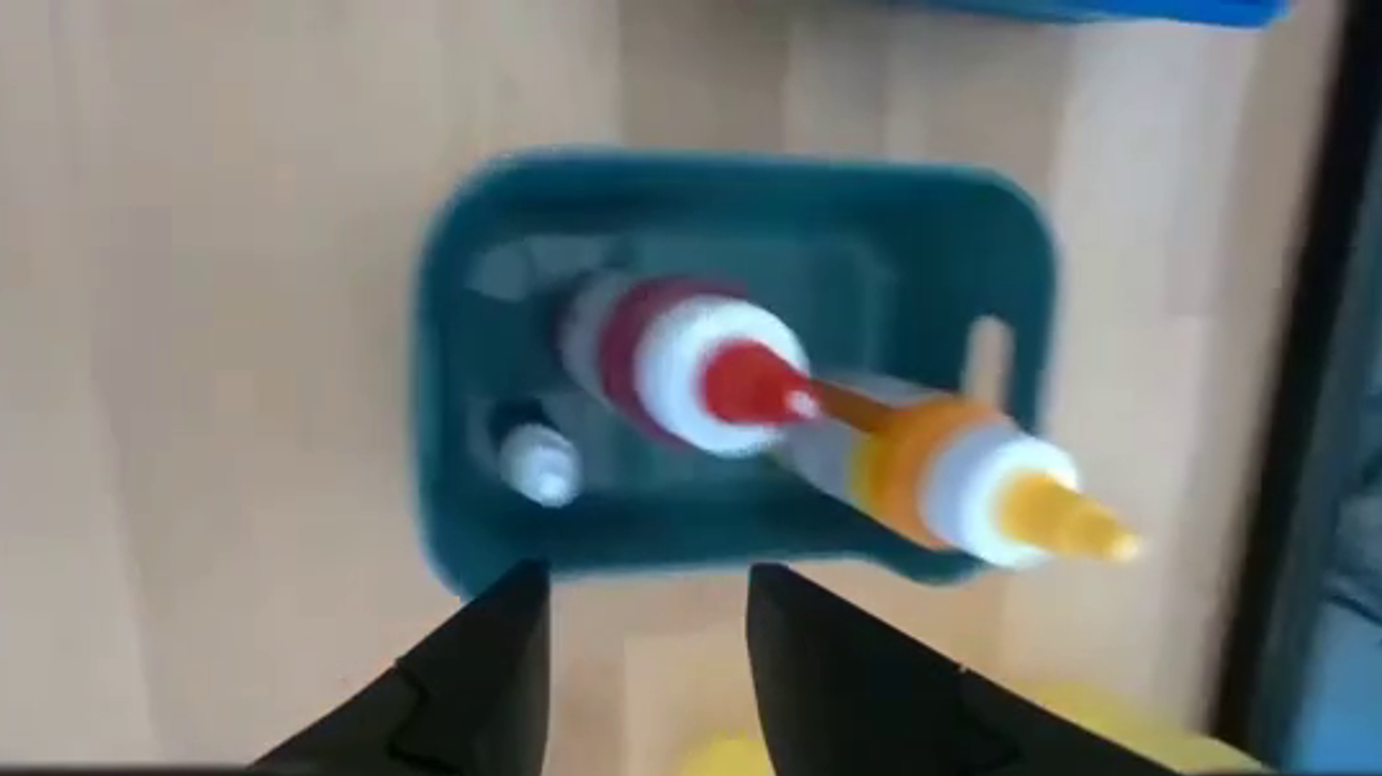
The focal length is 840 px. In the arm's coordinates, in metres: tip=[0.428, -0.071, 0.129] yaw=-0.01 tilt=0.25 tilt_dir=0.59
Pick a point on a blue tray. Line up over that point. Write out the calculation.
Blue tray: pixel (461, 386)
Where the gripper would land: (539, 447)
Error right in the picture: about -0.016 m
Error up in the picture: about 0.011 m
Picture right, in the arm's axes = (cos(yaw), sin(yaw)) = (cos(-0.01), sin(-0.01)) = (1.000, -0.010)
Picture up, in the arm's axes = (-sin(yaw), cos(yaw)) = (0.010, 1.000)
Move = error right * picture right + error up * picture up = -0.016 * (1.000, -0.010) + 0.011 * (0.010, 1.000) = (-0.016, 0.011) m
New position = tip + move = (0.428, -0.071) + (-0.016, 0.011) = (0.412, -0.060) m
Distance to move = sqrt((-0.016)^2 + 0.011^2) = 0.019 m
Lined up before moving (within 0.02 m)? 0.019 < 0.02, so yes
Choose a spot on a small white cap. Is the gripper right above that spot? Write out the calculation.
Small white cap: pixel (535, 463)
Where the gripper would land: (539, 447)
Error right in the picture: about -0.001 m
Error up in the picture: about -0.003 m
Picture right, in the arm's axes = (cos(yaw), sin(yaw)) = (cos(-0.01), sin(-0.01)) = (1.000, -0.010)
Picture up, in the arm's axes = (-sin(yaw), cos(yaw)) = (0.010, 1.000)
Move = error right * picture right + error up * picture up = -0.001 * (1.000, -0.010) + (-0.003) * (0.010, 1.000) = (-0.001, -0.003) m
New position = tip + move = (0.428, -0.071) + (-0.001, -0.003) = (0.427, -0.074) m
Distance to move = sqrt((-0.001)^2 + (-0.003)^2) = 0.003 m
Lined up (within 0.02 m)? 0.003 < 0.02, so yes
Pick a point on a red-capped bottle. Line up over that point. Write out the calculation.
Red-capped bottle: pixel (692, 368)
Where the gripper would land: (539, 447)
Error right in the picture: about 0.018 m
Error up in the picture: about 0.025 m
Picture right, in the arm's axes = (cos(yaw), sin(yaw)) = (cos(-0.01), sin(-0.01)) = (1.000, -0.010)
Picture up, in the arm's axes = (-sin(yaw), cos(yaw)) = (0.010, 1.000)
Move = error right * picture right + error up * picture up = 0.018 * (1.000, -0.010) + 0.025 * (0.010, 1.000) = (0.018, 0.025) m
New position = tip + move = (0.428, -0.071) + (0.018, 0.025) = (0.446, -0.046) m
Distance to move = sqrt(0.018^2 + 0.025^2) = 0.031 m
Lined up before moving (within 0.02 m)? 0.031 >= 0.02, so no
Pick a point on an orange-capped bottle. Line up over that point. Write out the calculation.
Orange-capped bottle: pixel (969, 481)
Where the gripper would land: (539, 447)
Error right in the picture: about 0.079 m
Error up in the picture: about 0.001 m
Picture right, in the arm's axes = (cos(yaw), sin(yaw)) = (cos(-0.01), sin(-0.01)) = (1.000, -0.010)
Picture up, in the arm's axes = (-sin(yaw), cos(yaw)) = (0.010, 1.000)
Move = error right * picture right + error up * picture up = 0.079 * (1.000, -0.010) + 0.001 * (0.010, 1.000) = (0.079, 0.000) m
New position = tip + move = (0.428, -0.071) + (0.079, 0.000) = (0.507, -0.071) m
Distance to move = sqrt(0.079^2 + 0.000^2) = 0.079 m
Lined up before moving (within 0.02 m)? 0.079 >= 0.02, so no
